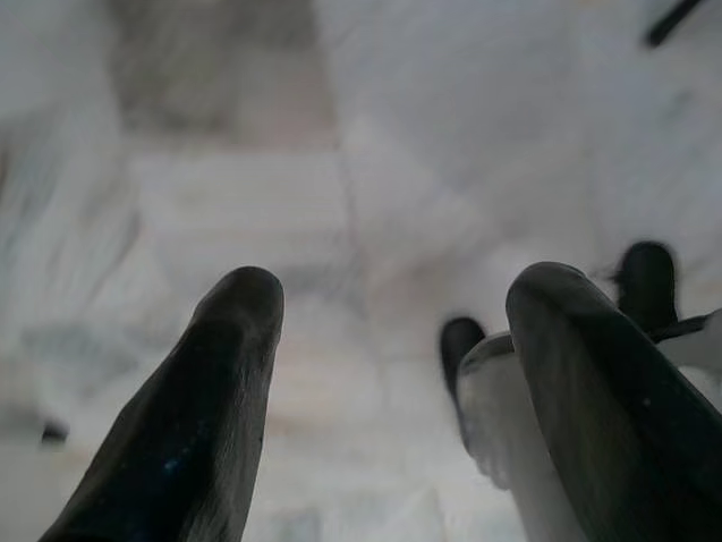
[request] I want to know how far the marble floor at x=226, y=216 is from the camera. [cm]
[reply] approximately 62.0 cm
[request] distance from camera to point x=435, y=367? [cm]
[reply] approximately 61.7 cm
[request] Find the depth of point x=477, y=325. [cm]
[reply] approximately 60.4 cm
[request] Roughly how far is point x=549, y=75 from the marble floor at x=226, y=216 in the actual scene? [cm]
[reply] approximately 45.9 cm
